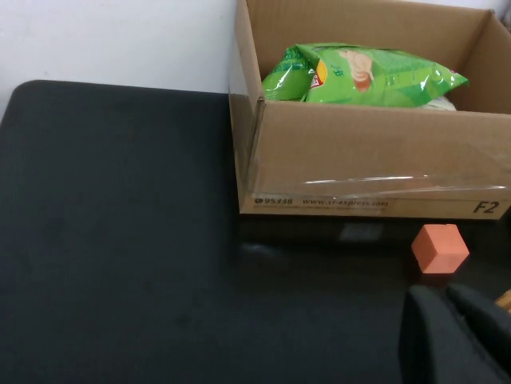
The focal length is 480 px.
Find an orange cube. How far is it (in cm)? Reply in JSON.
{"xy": [439, 249], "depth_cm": 48.8}
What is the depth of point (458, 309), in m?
0.098
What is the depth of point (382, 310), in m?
0.464
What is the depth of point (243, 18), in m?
0.528
